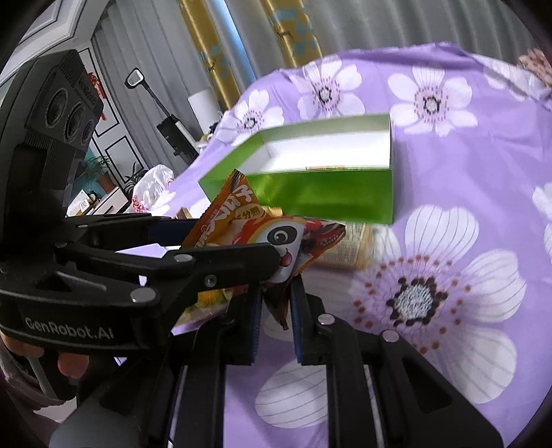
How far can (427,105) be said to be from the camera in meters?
0.344

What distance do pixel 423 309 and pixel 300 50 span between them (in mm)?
1073

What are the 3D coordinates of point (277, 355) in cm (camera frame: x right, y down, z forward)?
(0.0, 10.0, 14.0)

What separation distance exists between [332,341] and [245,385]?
108 mm

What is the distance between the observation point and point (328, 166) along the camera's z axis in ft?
1.101

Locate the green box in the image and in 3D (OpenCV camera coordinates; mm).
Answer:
(311, 186), at (35, -40, 215)

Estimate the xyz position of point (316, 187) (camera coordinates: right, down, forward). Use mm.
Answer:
(41, -39, 212)

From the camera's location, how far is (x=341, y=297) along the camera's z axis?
163 millimetres

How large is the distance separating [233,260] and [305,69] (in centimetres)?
61.3

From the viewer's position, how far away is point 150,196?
0.768 meters

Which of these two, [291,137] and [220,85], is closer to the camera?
[291,137]

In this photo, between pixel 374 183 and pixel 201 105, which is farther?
pixel 201 105

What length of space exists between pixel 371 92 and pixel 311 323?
0.558 meters

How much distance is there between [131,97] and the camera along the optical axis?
1396 millimetres

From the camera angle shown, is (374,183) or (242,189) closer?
(242,189)

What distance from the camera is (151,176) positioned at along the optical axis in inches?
30.43

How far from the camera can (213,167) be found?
320 mm

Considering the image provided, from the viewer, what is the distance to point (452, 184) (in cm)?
20.3
